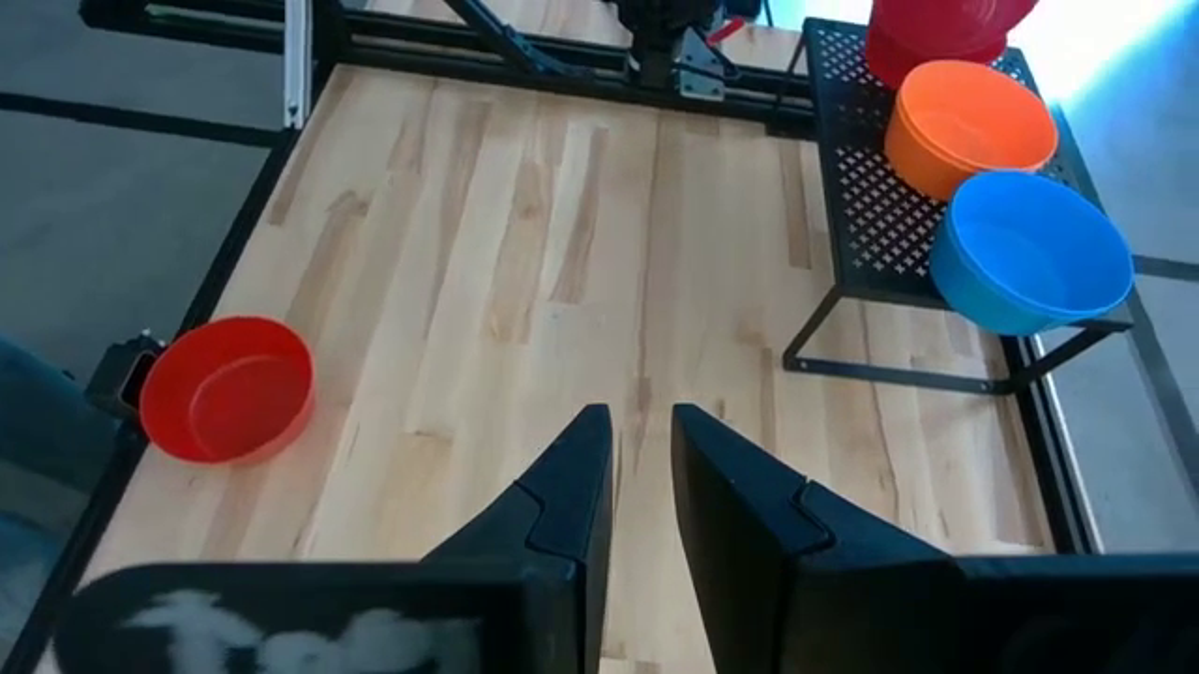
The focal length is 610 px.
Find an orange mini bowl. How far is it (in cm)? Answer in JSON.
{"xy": [971, 124], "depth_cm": 48.4}
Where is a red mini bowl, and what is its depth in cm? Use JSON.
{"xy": [227, 392], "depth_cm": 48.5}
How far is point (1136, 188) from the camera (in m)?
1.981
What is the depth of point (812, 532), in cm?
6.4
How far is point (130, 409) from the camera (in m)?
0.435
